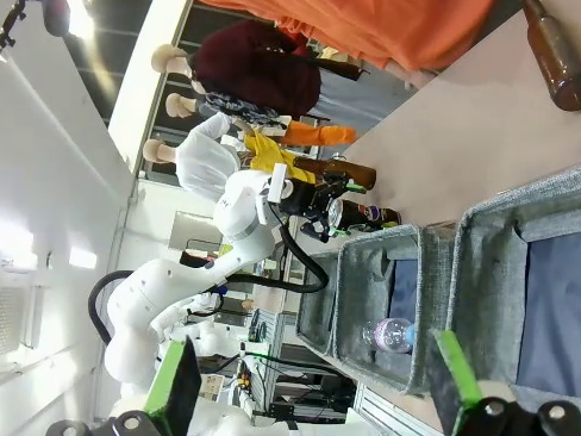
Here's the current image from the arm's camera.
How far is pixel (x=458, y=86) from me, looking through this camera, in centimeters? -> 66
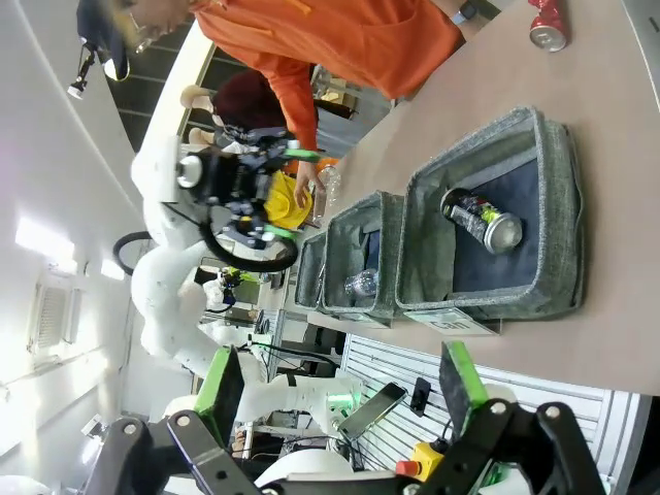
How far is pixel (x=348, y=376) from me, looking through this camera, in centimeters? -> 117
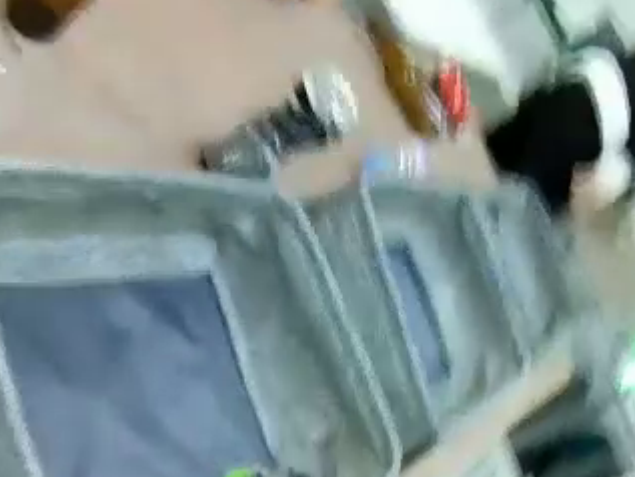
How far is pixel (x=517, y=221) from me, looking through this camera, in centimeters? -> 111
